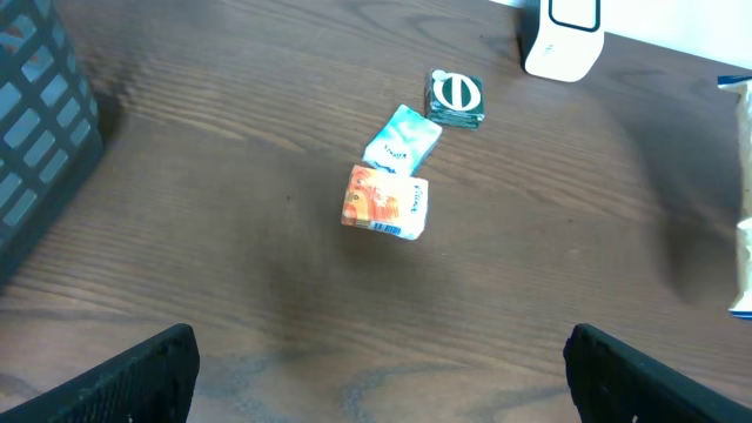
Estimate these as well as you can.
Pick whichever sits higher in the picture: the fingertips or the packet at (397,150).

The packet at (397,150).

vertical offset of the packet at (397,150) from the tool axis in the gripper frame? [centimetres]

3.8 cm down.

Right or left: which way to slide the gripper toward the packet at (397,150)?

Right.

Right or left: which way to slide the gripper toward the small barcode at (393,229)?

Right.

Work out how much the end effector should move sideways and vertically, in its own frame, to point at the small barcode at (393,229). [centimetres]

1.3 cm right, then 9.4 cm down.

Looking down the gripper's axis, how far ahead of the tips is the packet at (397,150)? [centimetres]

29.0 cm.

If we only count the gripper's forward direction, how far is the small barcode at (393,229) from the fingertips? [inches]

9.2 in.

